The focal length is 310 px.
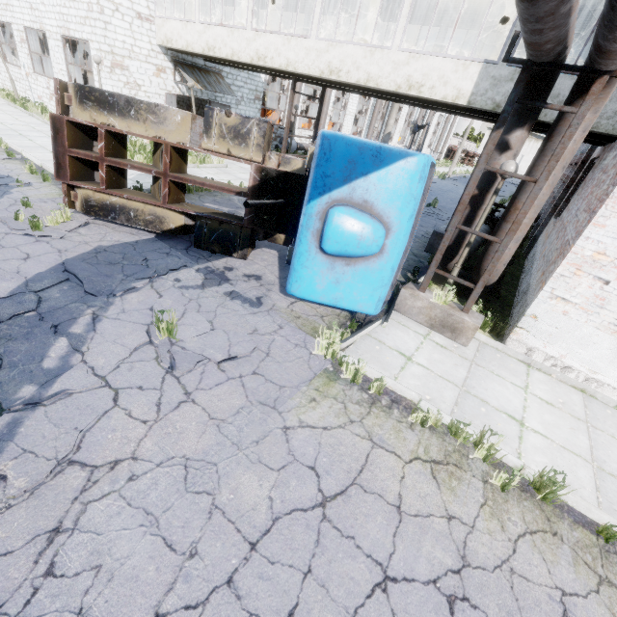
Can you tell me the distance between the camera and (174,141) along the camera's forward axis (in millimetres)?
6996

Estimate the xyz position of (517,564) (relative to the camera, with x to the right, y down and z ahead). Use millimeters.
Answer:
(2220, 2722, 3281)

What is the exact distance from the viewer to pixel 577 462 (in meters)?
4.62

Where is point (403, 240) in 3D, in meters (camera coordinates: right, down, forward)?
(1.62, -1.16, 5.25)

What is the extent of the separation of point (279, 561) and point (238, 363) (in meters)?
2.59

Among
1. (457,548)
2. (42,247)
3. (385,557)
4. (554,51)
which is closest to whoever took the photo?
(385,557)

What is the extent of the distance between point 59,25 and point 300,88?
45.4 ft

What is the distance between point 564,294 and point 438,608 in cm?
572

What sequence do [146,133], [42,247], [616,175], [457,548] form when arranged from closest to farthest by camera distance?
[457,548] < [616,175] < [42,247] < [146,133]

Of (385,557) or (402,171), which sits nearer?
(385,557)

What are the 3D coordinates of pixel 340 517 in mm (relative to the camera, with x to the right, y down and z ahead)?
(346, 2235, 3303)

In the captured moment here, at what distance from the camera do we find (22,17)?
55.2 feet

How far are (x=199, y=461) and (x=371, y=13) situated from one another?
666 inches

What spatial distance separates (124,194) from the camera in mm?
7227

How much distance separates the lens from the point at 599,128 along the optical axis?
7652 millimetres

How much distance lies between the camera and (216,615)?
250cm

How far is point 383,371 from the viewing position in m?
5.39

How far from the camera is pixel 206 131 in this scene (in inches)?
267

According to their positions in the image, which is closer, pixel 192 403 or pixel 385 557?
pixel 385 557

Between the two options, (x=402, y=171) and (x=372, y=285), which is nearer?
(x=402, y=171)

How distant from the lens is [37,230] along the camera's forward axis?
6844 millimetres

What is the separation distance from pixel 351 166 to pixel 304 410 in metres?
3.73

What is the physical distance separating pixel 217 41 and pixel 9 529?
17035 mm
